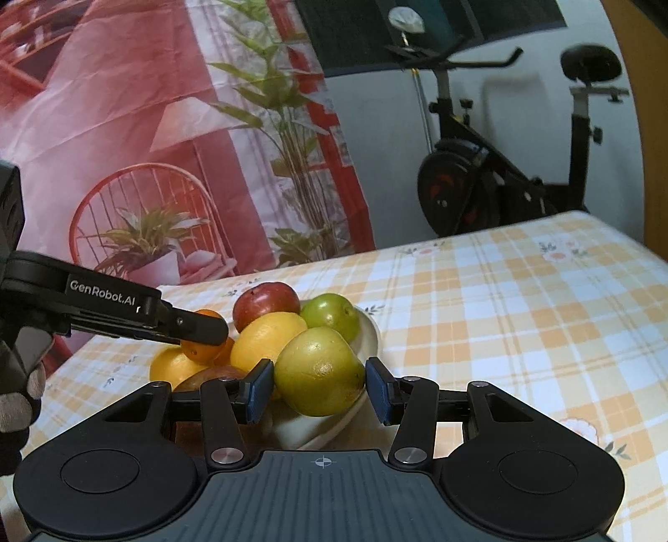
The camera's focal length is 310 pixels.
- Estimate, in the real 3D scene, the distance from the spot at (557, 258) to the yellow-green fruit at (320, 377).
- 0.288 m or so.
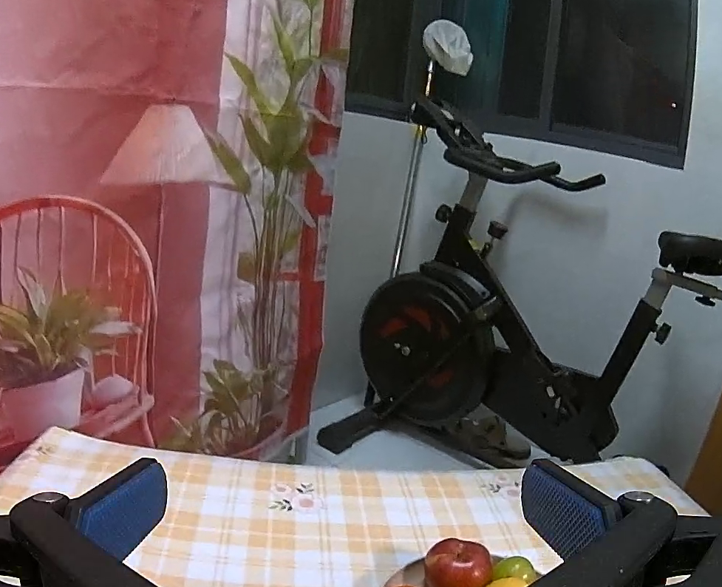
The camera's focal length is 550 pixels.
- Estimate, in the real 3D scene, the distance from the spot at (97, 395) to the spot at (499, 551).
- 0.602 m or so.
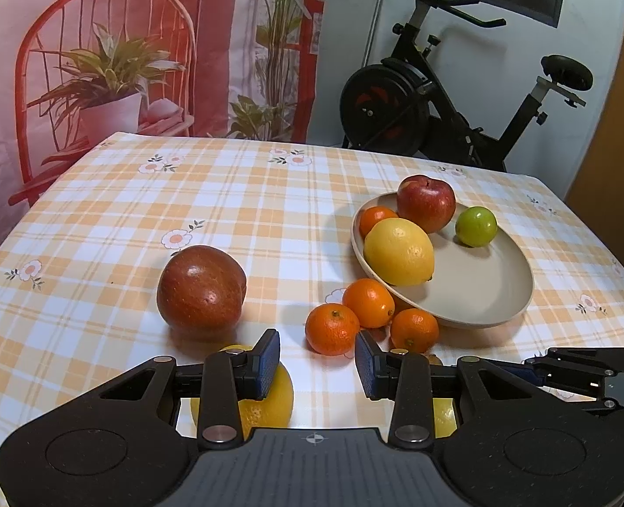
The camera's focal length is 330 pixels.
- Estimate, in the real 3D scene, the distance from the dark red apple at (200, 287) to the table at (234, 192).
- 0.209 m or so.
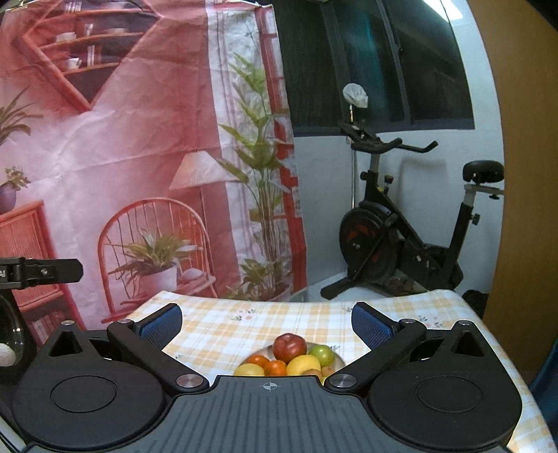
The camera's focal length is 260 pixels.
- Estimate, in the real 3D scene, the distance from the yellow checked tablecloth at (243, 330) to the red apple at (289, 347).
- 0.186 m or so.
